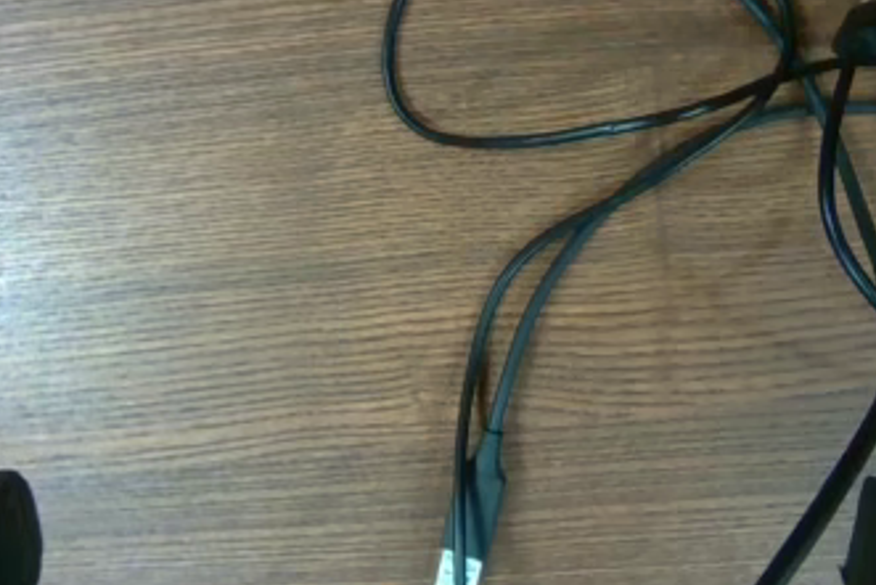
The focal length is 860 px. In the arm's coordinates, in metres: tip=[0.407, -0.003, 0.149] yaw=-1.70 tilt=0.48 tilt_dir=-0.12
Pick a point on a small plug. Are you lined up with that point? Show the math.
Small plug: pixel (869, 22)
Spot straight below the gripper: (463, 351)
Error right in the image: about 0.115 m
Error up in the image: about 0.095 m
Image right, in the arm's axes = (cos(yaw), sin(yaw)) = (cos(-1.70), sin(-1.70)) = (-0.129, -0.992)
Image up, in the arm's axes = (-sin(yaw), cos(yaw)) = (0.992, -0.129)
Move = error right * image right + error up * image up = 0.115 * (-0.129, -0.992) + 0.095 * (0.992, -0.129) = (0.079, -0.126) m
Goal = tip + move = (0.407, -0.003) + (0.079, -0.126) = (0.486, -0.129) m
Length of the move = sqrt(0.079^2 + (-0.126)^2) = 0.149 m
Lined up (within 0.02 m)? 0.149 >= 0.02, so no
